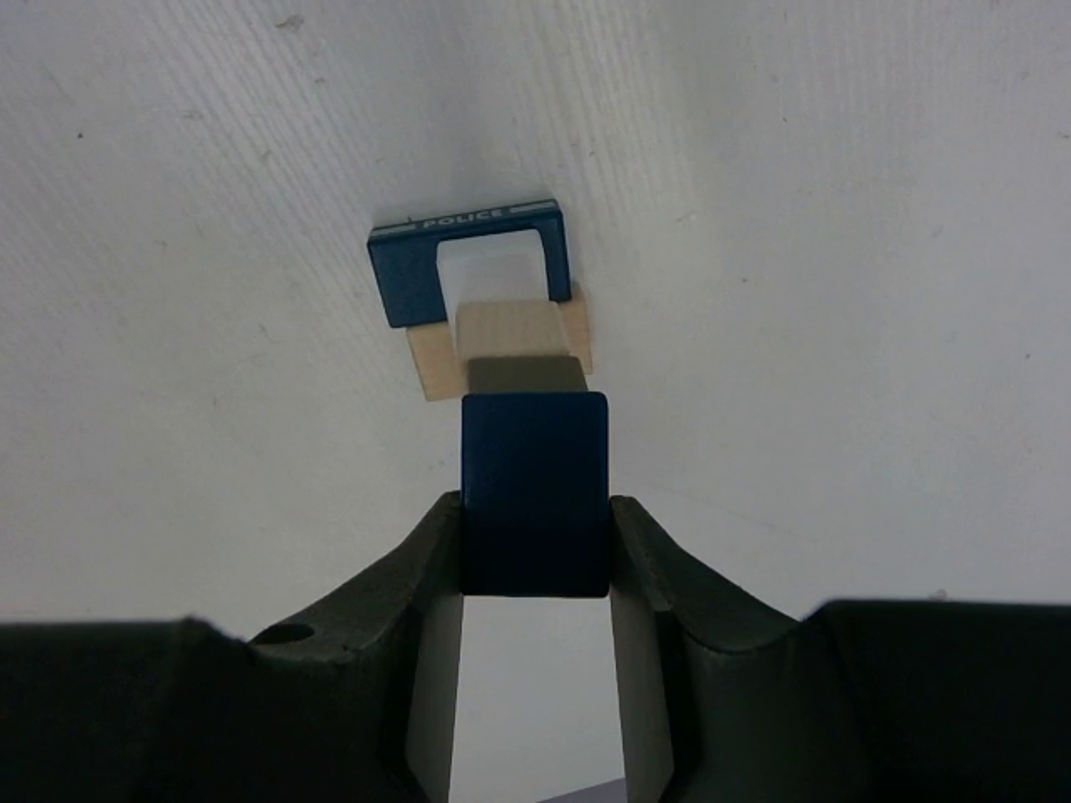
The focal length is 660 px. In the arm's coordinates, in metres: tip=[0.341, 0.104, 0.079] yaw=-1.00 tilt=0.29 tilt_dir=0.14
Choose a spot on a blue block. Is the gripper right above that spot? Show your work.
Blue block: pixel (532, 447)
Going straight down, the gripper lands at: (542, 491)
Offset right in the picture ≈ -0.003 m
Offset up in the picture ≈ 0.018 m
Picture right, in the arm's axes = (cos(yaw), sin(yaw)) = (cos(-1.00), sin(-1.00)) = (0.540, -0.841)
Picture up, in the arm's axes = (-sin(yaw), cos(yaw)) = (0.841, 0.540)
Move = offset right × picture right + offset up × picture up = -0.003 × (0.540, -0.841) + 0.018 × (0.841, 0.540) = (0.014, 0.012) m
Goal = tip + move = (0.341, 0.104) + (0.014, 0.012) = (0.355, 0.116) m
Length of the move = √(0.014² + 0.012²) = 0.018 m
Lined up (within 0.02 m)? 0.018 < 0.02, so yes
